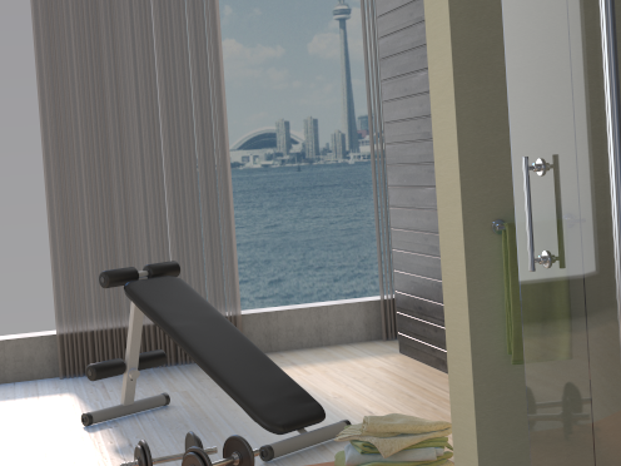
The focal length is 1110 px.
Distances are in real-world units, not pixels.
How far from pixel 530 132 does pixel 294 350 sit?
172 inches

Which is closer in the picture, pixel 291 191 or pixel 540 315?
pixel 540 315

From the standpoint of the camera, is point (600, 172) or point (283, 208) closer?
point (600, 172)

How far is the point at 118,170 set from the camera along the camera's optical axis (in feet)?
22.1

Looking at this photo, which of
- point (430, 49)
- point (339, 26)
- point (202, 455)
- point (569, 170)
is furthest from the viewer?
point (339, 26)

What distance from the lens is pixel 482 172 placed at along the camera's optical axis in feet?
11.0

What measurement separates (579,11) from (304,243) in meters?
34.6

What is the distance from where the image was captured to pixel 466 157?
10.9 feet

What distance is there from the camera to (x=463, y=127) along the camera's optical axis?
3318 millimetres

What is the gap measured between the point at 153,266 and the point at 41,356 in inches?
66.4

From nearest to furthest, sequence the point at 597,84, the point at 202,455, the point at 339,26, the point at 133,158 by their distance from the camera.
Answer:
the point at 597,84, the point at 202,455, the point at 133,158, the point at 339,26

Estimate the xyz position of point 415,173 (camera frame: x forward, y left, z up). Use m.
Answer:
(6.20, -0.59, 0.33)

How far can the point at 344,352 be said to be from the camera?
271 inches

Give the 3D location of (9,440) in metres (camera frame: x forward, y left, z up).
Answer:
(5.20, 1.39, -0.96)

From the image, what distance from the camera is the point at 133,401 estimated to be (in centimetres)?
553

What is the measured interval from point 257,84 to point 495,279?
3429 centimetres

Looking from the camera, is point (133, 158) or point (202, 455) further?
point (133, 158)

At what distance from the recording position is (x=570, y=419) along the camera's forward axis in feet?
9.28

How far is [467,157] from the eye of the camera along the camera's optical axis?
3326mm

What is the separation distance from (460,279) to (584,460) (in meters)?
0.78

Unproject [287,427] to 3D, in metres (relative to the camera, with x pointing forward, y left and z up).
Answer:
(4.59, 0.09, -0.80)

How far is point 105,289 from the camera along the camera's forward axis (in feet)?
22.0

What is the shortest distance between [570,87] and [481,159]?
0.69 m
